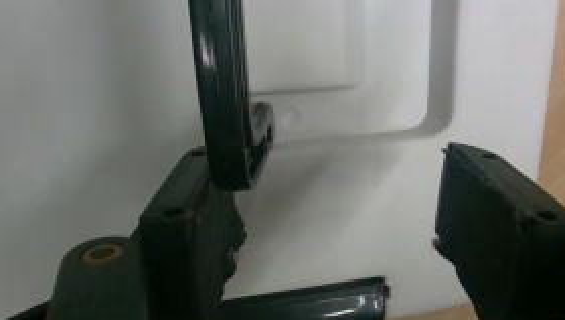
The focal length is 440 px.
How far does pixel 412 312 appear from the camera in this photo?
0.467 ft

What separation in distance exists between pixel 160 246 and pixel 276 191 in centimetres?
5.9

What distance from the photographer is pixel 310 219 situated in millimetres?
131

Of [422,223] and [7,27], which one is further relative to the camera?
[422,223]

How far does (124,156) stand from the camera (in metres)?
0.123

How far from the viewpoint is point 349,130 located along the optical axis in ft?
0.421

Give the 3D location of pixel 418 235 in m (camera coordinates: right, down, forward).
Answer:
(0.043, 0.024, 0.136)

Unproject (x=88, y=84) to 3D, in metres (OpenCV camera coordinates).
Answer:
(-0.050, -0.020, 0.116)

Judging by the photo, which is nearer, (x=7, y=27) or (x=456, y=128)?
(x=7, y=27)

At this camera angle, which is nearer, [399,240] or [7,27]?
[7,27]

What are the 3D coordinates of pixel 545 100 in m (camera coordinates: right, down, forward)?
(0.080, -0.018, 0.131)

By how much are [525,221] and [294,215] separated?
70 mm

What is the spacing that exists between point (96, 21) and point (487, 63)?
0.350 ft

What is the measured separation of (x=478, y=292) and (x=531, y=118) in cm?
7.3

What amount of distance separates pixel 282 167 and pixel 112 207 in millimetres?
49

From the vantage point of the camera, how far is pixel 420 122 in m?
0.130

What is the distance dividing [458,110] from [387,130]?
0.022 m

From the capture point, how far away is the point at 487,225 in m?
0.080

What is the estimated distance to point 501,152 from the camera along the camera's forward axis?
0.133 meters

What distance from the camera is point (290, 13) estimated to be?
11.9 centimetres

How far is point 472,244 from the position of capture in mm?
85
